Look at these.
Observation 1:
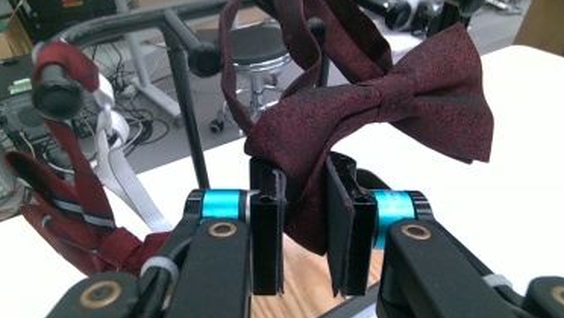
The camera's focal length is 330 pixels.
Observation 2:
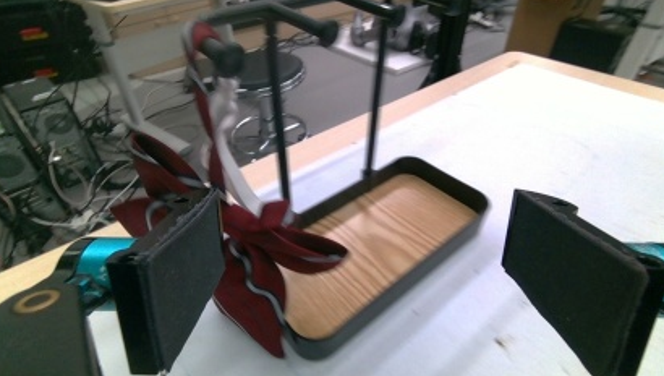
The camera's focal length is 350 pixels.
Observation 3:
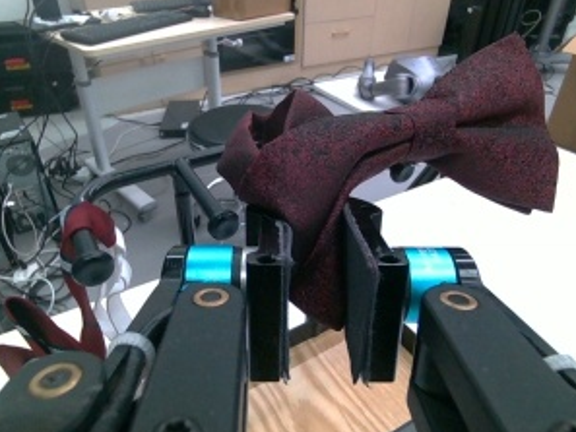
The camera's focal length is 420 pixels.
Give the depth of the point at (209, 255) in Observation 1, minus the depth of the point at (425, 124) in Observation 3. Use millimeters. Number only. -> -47
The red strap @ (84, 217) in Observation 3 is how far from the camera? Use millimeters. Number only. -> 149
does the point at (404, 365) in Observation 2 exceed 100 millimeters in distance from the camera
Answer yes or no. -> yes
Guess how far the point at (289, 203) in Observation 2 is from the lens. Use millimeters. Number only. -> 197
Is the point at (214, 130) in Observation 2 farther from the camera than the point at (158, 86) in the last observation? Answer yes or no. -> no
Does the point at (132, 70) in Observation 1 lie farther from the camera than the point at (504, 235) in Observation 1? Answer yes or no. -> yes
